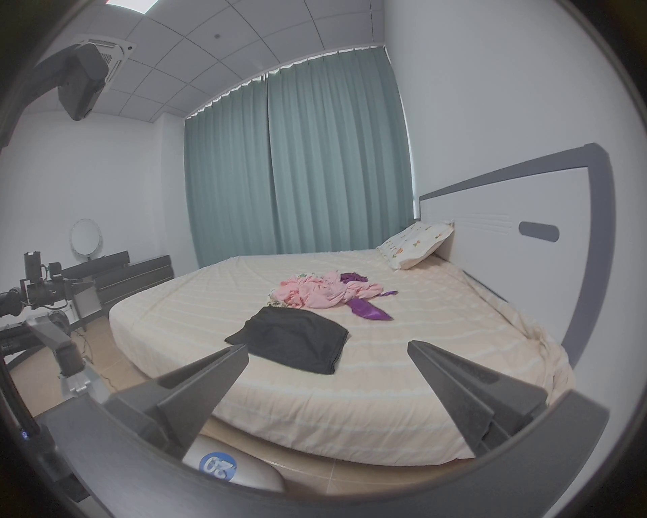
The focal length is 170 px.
Operator: Which of these two is further from the camera: the spot at 221,243, the spot at 307,229?
Robot: spot at 221,243
Operator: Find the depth of the spot at 288,221. I need it in feet. Digits only.
Robot: 6.8
Operator: At what distance from the camera does the spot at 190,244 appear? I need it in feet. Digits only.
Robot: 8.1
Operator: am i right that the spot at 363,316 is further from camera than the spot at 290,156
Yes or no?
Robot: No
Operator: Range to the spot at 393,216? I need it in feet. Digits only.
Robot: 5.9
